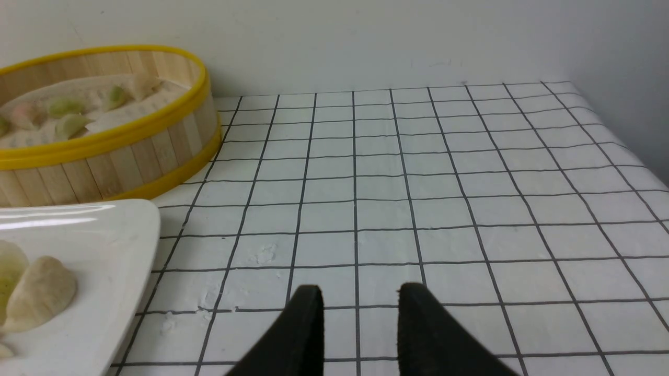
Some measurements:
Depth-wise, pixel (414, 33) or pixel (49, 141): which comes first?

Out of pixel (414, 33) and pixel (49, 141), closest to the camera is pixel (49, 141).

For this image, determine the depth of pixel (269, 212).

Pixel (269, 212) has a depth from the camera of 38.3 centimeters.

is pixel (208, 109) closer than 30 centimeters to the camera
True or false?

False

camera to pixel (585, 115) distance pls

The scene depth at pixel (585, 115) is 50.4 centimeters.

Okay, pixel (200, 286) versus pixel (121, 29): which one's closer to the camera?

Of pixel (200, 286) and pixel (121, 29), the one in front from the camera's view is pixel (200, 286).

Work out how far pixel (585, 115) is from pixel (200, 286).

distance from pixel (585, 115) to pixel (200, 286) is roughly 42.7 centimeters

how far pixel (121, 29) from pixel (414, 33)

From pixel (121, 29) to pixel (414, 33) it is 33.8 centimeters.

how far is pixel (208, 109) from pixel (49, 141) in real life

The segment joining pixel (49, 141) and pixel (208, 109) has a length of 14.7 centimeters.

